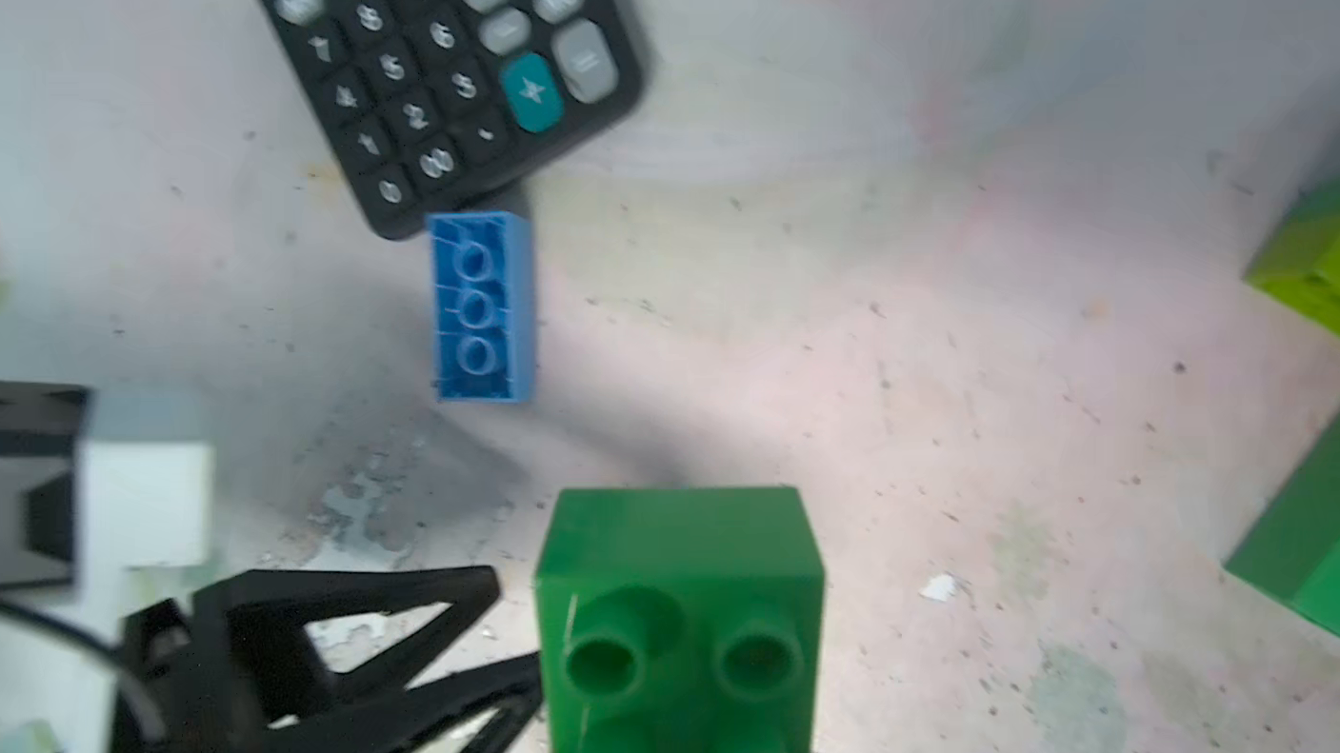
If a sideways scanning beam hits the blue brick at (x=477, y=241) after the green brick at (x=680, y=578), is it travelling toward the left or right?
Options: right | left
left
If I poke the left side of the green brick at (x=680, y=578), as seen in the image, does it move closer to the blue brick at (x=477, y=241)?
Options: no | yes
no
If a grayscale depth render shows close things white and distant things black, which would be whiter, the green brick at (x=680, y=578) or the blue brick at (x=477, y=241)?
Options: the green brick | the blue brick
the green brick
If the image is covered over from the top downward, is the green brick at (x=680, y=578) hidden before the blue brick at (x=477, y=241)?
Options: yes | no
no
